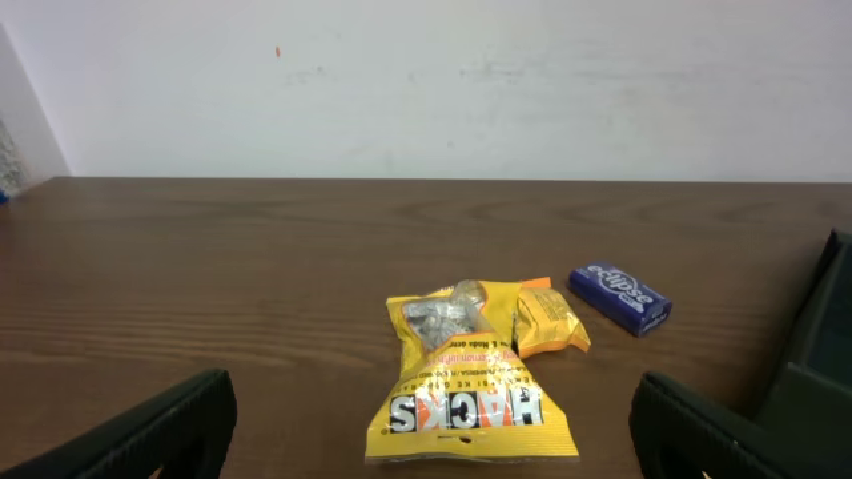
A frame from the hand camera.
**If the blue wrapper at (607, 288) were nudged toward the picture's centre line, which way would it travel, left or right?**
Left

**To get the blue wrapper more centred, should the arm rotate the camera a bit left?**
No

